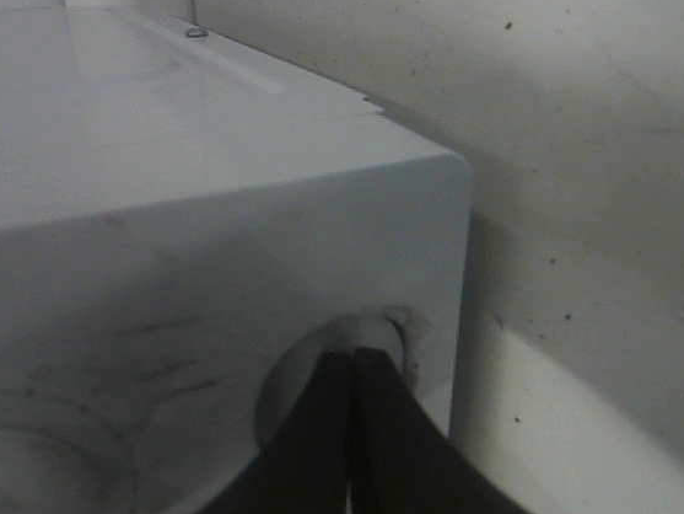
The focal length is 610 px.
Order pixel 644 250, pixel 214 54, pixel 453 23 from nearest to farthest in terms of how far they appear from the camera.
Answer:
pixel 644 250 < pixel 453 23 < pixel 214 54

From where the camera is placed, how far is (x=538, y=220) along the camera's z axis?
0.125 metres

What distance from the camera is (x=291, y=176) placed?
0.100m

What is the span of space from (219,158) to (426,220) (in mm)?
39

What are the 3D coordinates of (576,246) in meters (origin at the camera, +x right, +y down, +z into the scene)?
(0.045, -0.002, 0.117)

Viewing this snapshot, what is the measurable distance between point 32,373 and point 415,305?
0.219 ft

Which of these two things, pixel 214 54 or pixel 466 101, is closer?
pixel 466 101

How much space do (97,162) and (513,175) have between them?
3.20 inches

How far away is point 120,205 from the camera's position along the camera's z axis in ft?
0.290

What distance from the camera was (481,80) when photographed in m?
0.132

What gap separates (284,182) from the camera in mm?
99

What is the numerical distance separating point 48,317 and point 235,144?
0.146ft

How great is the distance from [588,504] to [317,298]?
72mm

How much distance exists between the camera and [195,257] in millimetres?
95

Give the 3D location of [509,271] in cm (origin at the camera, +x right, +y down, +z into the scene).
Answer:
(3.7, 0.3, 13.6)

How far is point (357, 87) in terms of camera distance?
18.3 centimetres

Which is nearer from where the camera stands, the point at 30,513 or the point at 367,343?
the point at 30,513

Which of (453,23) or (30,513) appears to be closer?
(30,513)

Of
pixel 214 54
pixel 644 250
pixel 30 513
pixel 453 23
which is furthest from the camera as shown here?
pixel 214 54

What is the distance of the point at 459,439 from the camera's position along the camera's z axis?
6.55 inches

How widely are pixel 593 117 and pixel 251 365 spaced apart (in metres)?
0.074

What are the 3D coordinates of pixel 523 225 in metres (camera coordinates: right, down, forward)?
(0.038, -0.007, 0.129)

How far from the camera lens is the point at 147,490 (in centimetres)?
10.5
